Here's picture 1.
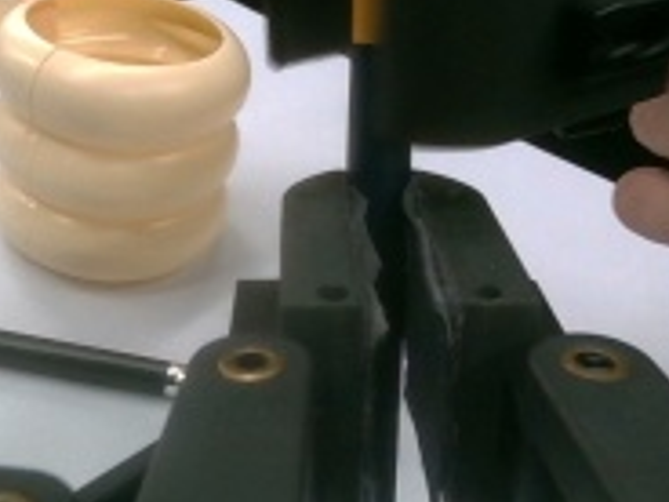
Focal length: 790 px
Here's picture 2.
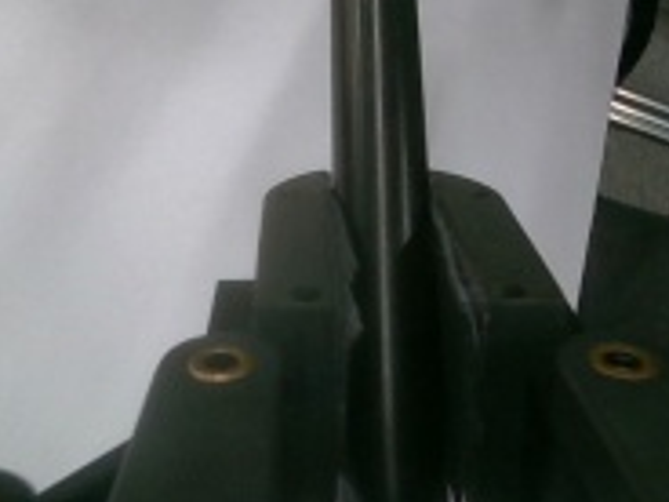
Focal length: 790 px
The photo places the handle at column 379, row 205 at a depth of 8.5 centimetres.
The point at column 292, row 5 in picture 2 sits 28.1 centimetres from the camera.
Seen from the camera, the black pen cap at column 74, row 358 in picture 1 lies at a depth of 28.2 centimetres.
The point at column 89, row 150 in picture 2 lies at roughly 22.4 centimetres from the camera.
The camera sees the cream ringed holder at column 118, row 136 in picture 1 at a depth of 28.3 centimetres.
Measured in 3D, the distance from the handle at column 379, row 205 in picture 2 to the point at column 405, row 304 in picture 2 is 1.1 centimetres.
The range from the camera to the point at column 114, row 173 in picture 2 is 22.2 centimetres.
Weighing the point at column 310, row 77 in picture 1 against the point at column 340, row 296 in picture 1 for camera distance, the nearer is the point at column 340, row 296 in picture 1.
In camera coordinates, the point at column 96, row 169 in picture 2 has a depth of 22.1 centimetres.
